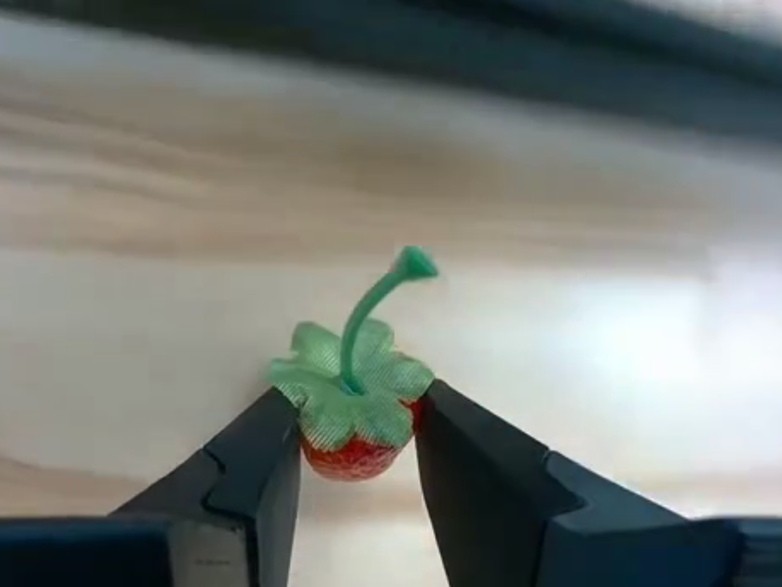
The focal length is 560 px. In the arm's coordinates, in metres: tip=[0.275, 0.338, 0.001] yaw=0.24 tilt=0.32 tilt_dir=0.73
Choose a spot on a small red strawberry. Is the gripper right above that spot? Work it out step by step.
Small red strawberry: at (354, 432)
Where the gripper would land: (368, 409)
Offset right in the picture ≈ -0.006 m
Offset up in the picture ≈ -0.002 m
Picture right, in the arm's axes = (cos(yaw), sin(yaw)) = (cos(0.24), sin(0.24)) = (0.971, 0.238)
Picture up, in the arm's axes = (-sin(yaw), cos(yaw)) = (-0.238, 0.971)
Move = offset right × picture right + offset up × picture up = -0.006 × (0.971, 0.238) + (-0.002) × (-0.238, 0.971) = (-0.005, -0.003) m
Goal = tip + move = (0.275, 0.338) + (-0.005, -0.003) = (0.270, 0.335) m
Distance to move = √((-0.005)² + (-0.003)²) = 0.006 m
Lined up (within 0.02 m)? 0.006 < 0.02, so yes
